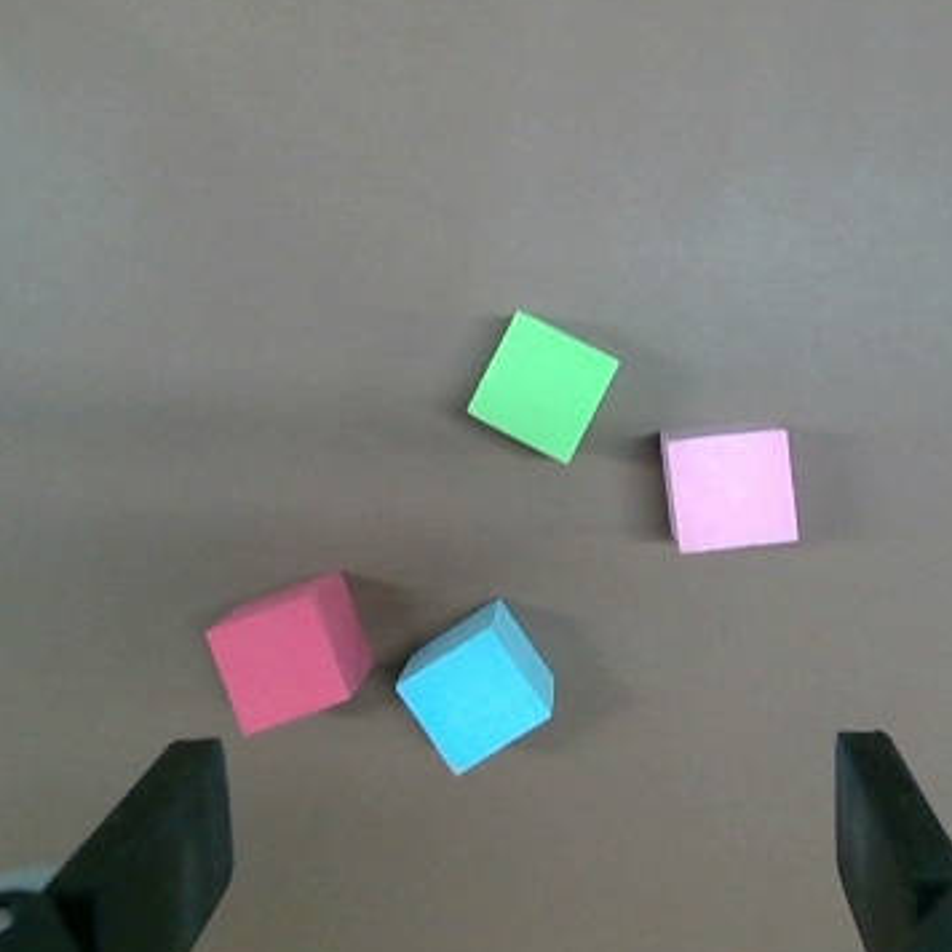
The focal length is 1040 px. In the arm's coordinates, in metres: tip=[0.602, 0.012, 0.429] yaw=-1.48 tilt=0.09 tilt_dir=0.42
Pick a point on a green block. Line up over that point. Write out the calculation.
Green block: at (538, 394)
Going straight down, the gripper lands at: (598, 452)
Error right in the image ≈ -0.029 m
Error up in the image ≈ 0.037 m
Image right, in the arm's axes = (cos(yaw), sin(yaw)) = (cos(-1.48), sin(-1.48)) = (0.091, -0.996)
Image up, in the arm's axes = (-sin(yaw), cos(yaw)) = (0.996, 0.091)
Move = error right × image right + error up × image up = -0.029 × (0.091, -0.996) + 0.037 × (0.996, 0.091) = (0.034, 0.032) m
New position = tip + move = (0.602, 0.012) + (0.034, 0.032) = (0.636, 0.044) m
Distance to move = √(0.034² + 0.032²) = 0.047 m
Lined up before moving (within 0.02 m)? 0.047 ≥ 0.02, so no
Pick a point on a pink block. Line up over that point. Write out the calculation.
Pink block: at (290, 651)
Going straight down, the gripper lands at: (598, 452)
Error right in the image ≈ -0.161 m
Error up in the image ≈ -0.097 m
Image right, in the arm's axes = (cos(yaw), sin(yaw)) = (cos(-1.48), sin(-1.48)) = (0.091, -0.996)
Image up, in the arm's axes = (-sin(yaw), cos(yaw)) = (0.996, 0.091)
Move = error right × image right + error up × image up = -0.161 × (0.091, -0.996) + (-0.097) × (0.996, 0.091) = (-0.111, 0.152) m
New position = tip + move = (0.602, 0.012) + (-0.111, 0.152) = (0.491, 0.164) m
Distance to move = √((-0.111)² + 0.152²) = 0.188 m
Lined up before moving (within 0.02 m)? 0.188 ≥ 0.02, so no
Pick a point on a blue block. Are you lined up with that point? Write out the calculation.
Blue block: at (480, 688)
Going straight down, the gripper lands at: (598, 452)
Error right in the image ≈ -0.062 m
Error up in the image ≈ -0.117 m
Image right, in the arm's axes = (cos(yaw), sin(yaw)) = (cos(-1.48), sin(-1.48)) = (0.091, -0.996)
Image up, in the arm's axes = (-sin(yaw), cos(yaw)) = (0.996, 0.091)
Move = error right × image right + error up × image up = -0.062 × (0.091, -0.996) + (-0.117) × (0.996, 0.091) = (-0.122, 0.051) m
New position = tip + move = (0.602, 0.012) + (-0.122, 0.051) = (0.480, 0.063) m
Distance to move = √((-0.122)² + 0.051²) = 0.132 m
Lined up (within 0.02 m)? 0.132 ≥ 0.02, so no
